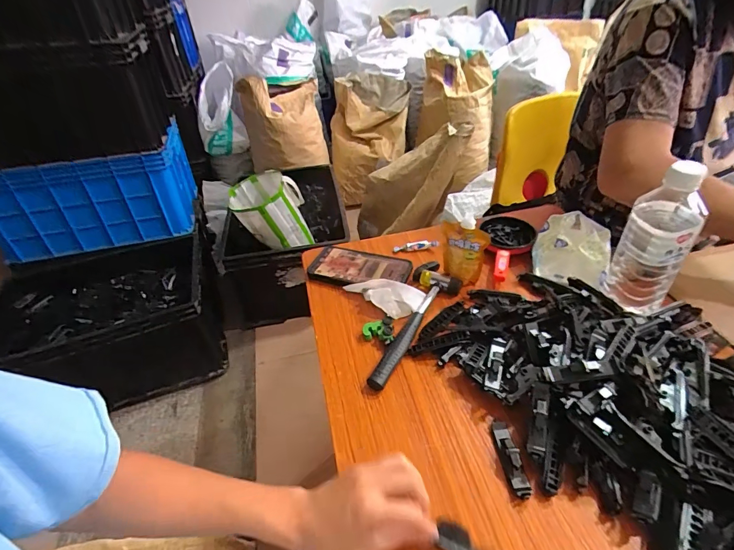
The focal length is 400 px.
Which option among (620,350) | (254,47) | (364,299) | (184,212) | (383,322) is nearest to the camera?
(620,350)

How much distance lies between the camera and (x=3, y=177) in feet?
3.913

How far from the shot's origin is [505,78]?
1870 mm

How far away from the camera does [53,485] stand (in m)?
0.270

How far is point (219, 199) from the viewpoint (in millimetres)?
2018

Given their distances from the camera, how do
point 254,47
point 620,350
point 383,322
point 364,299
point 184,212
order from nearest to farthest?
1. point 620,350
2. point 383,322
3. point 364,299
4. point 184,212
5. point 254,47

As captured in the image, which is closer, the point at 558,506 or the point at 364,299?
the point at 558,506

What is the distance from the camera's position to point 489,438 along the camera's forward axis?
424 mm

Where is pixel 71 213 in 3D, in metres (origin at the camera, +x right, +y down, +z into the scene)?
(-0.993, -0.206, 1.328)

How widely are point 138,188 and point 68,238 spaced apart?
0.318 m

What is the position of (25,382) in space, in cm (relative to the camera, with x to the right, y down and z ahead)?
(-24.7, 7.8, 28.6)

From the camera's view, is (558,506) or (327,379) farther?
(327,379)

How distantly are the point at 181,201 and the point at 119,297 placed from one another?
1.347 ft

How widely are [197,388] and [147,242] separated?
1.871 feet

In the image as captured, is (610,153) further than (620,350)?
Yes

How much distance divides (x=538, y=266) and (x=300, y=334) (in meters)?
1.011

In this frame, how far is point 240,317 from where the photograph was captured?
1551 millimetres

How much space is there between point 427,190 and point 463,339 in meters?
0.883

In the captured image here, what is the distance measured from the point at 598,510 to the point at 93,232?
5.220ft

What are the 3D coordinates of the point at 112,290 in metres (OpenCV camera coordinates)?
(-0.913, 0.057, 1.420)

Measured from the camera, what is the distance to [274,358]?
53.63 inches

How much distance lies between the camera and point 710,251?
640mm

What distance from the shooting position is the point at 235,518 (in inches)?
13.57
